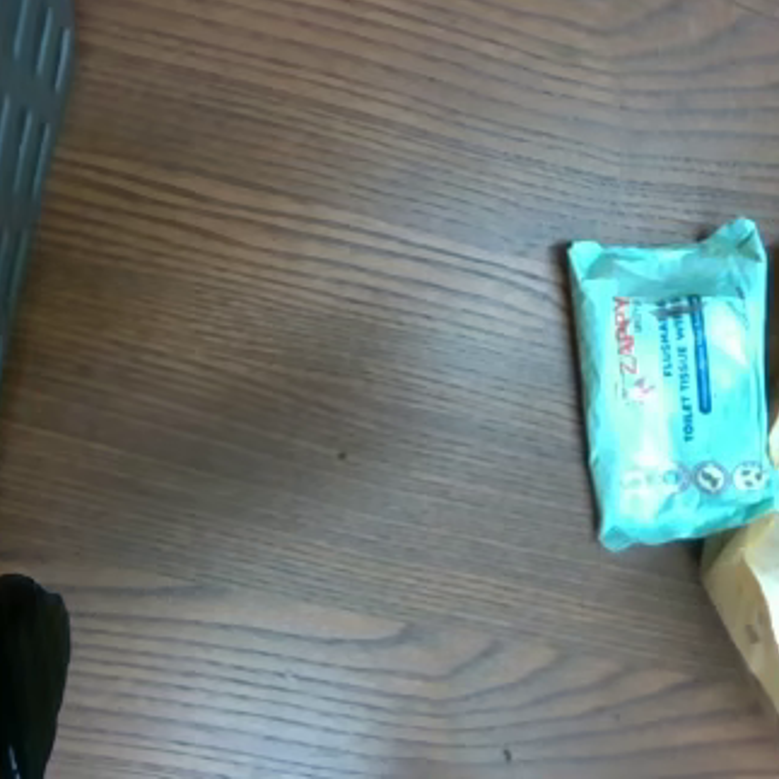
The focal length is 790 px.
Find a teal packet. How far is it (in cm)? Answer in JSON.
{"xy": [671, 300], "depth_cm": 30.5}
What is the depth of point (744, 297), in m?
0.30
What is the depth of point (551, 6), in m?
0.32
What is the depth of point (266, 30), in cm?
30.6
